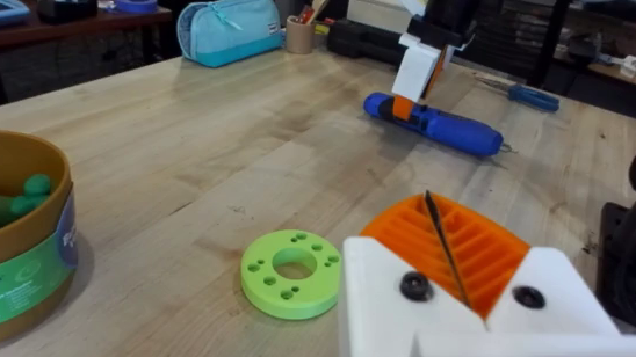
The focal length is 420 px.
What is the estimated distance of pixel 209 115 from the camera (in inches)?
22.06

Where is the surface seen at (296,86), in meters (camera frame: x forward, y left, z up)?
(0.676, 0.034, 0.147)

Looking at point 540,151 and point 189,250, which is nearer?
point 189,250

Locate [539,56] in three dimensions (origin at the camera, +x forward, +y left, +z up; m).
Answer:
(1.256, -0.661, 0.366)

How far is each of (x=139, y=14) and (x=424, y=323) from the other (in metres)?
1.295

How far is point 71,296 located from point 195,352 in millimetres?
107

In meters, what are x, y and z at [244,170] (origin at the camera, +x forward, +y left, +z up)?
(0.469, 0.081, 0.008)

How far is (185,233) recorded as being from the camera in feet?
1.255

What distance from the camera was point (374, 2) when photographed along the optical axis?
2.706 ft

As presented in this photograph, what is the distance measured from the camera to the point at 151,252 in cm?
36.1

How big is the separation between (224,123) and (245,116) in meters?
0.034

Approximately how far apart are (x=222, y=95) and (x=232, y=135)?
0.113m

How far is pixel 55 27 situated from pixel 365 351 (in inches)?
44.80

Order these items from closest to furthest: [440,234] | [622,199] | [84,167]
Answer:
[440,234] < [84,167] < [622,199]

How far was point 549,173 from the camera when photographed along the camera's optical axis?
0.554 meters

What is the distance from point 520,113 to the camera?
0.710 metres

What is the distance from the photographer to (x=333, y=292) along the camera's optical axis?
33.2 centimetres

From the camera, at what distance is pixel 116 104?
55.5 centimetres

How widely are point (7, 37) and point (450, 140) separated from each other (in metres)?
0.912

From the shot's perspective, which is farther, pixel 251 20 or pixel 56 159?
pixel 251 20

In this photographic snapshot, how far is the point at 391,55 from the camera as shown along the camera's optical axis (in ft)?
2.625

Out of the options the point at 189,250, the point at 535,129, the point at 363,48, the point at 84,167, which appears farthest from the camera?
the point at 363,48

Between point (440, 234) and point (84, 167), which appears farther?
point (84, 167)
